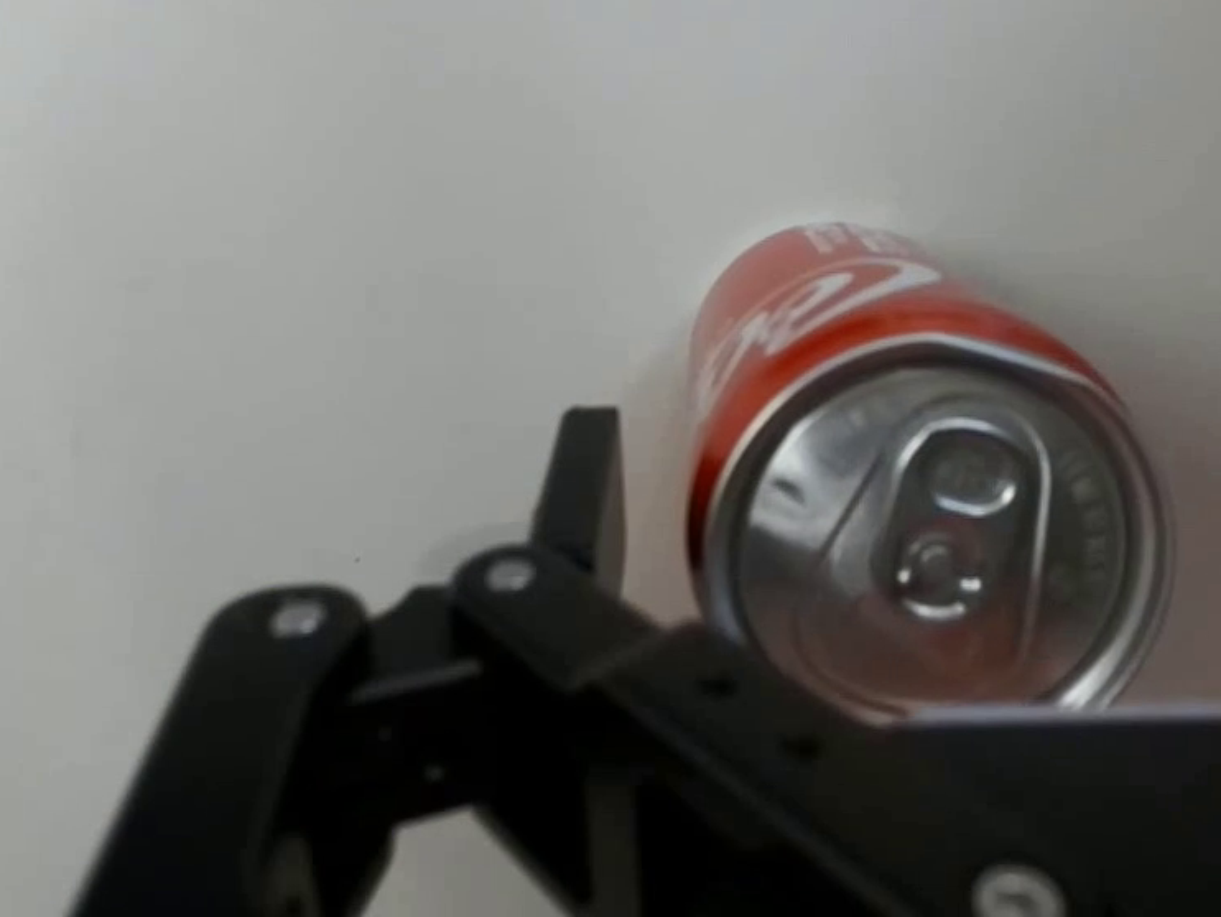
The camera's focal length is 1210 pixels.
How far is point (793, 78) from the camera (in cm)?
22.7
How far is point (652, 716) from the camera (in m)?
0.089
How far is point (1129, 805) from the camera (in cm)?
8.8
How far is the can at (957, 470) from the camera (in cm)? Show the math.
True size ≈ 6.0 cm
Edges: (693, 470), (1151, 470)
Size in pixels = 1151 - 693 = 458 px
Distance = focal length · true size / size in pixels = 1210 · 6.0 / 458 = 15.9 cm
